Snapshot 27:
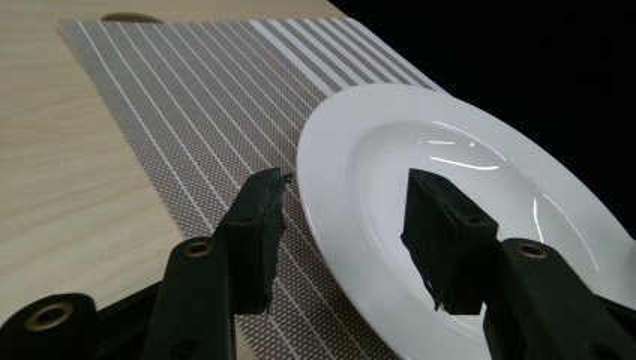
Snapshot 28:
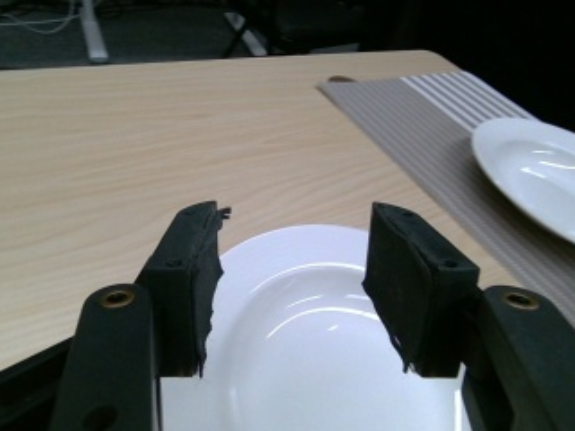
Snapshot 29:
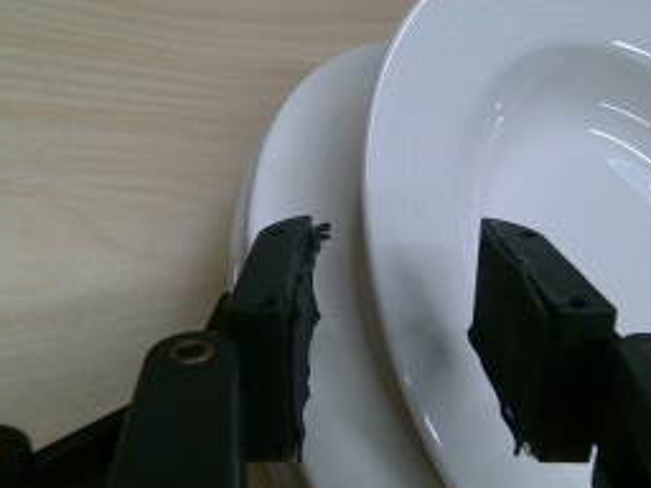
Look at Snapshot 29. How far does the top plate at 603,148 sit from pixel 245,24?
14.7 cm

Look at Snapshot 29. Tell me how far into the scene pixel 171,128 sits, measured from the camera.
18.0 cm

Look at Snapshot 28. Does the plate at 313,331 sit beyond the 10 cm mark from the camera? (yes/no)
Yes

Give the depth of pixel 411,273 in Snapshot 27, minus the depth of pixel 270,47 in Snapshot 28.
-103.3 cm

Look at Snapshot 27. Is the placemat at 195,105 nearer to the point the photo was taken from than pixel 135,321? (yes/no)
No

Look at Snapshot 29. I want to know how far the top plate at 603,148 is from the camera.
19.0 cm

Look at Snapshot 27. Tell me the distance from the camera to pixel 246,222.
7.5 cm

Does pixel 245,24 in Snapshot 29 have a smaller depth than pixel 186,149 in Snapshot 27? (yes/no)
No

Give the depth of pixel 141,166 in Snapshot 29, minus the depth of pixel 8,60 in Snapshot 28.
-125.4 cm

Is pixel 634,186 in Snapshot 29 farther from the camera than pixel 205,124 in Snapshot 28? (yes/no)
No

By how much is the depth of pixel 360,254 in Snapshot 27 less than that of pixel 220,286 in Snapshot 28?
8.0 cm

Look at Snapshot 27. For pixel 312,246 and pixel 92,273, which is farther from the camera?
Pixel 312,246

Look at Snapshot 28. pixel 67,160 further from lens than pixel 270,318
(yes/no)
Yes

